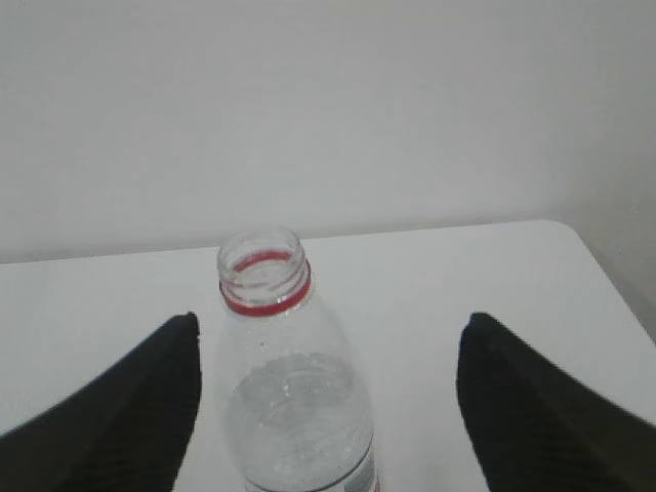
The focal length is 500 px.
Q1. depth of the surface at (210,144)
A1. 501 millimeters.

Q2. depth of the surface at (208,65)
A2. 454 millimeters.

Q3. depth of the surface at (508,267)
A3. 481 millimeters.

Q4. depth of the surface at (593,272)
A4. 464 millimeters.

Q5. depth of the surface at (301,407)
A5. 190 millimeters.

